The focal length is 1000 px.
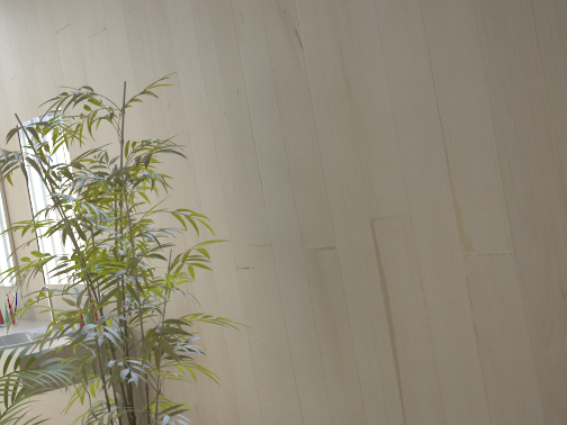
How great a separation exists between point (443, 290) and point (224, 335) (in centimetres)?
127

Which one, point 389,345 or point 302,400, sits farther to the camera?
point 302,400

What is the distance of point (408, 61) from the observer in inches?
106

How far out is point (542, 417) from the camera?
8.22 feet

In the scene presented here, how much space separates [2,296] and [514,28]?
170 inches

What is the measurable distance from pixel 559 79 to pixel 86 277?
5.21 ft

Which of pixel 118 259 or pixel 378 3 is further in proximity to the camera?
pixel 118 259

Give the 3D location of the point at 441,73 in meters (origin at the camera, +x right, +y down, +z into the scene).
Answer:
(0.41, -0.36, 2.60)

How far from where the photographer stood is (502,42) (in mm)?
2414

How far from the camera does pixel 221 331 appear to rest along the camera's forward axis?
3.80 m

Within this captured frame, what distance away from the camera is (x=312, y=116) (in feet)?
10.2

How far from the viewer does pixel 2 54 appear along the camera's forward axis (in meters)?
5.28

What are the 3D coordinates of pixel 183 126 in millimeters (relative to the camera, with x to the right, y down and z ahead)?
(-379, -328, 3781)

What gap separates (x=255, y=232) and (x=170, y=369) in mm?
1021

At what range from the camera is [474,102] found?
8.28 ft

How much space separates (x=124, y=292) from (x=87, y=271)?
1.09 feet

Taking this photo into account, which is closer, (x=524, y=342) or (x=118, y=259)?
(x=524, y=342)

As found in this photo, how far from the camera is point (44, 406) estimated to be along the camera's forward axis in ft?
17.1

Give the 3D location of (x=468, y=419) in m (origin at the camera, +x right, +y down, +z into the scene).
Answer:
(0.51, 0.57, 2.73)

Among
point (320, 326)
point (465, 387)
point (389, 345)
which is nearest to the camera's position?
point (465, 387)

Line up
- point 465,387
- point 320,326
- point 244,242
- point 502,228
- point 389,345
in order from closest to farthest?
1. point 502,228
2. point 465,387
3. point 389,345
4. point 320,326
5. point 244,242

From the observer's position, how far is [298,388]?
134 inches

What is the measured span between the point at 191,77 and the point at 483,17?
1.48 metres
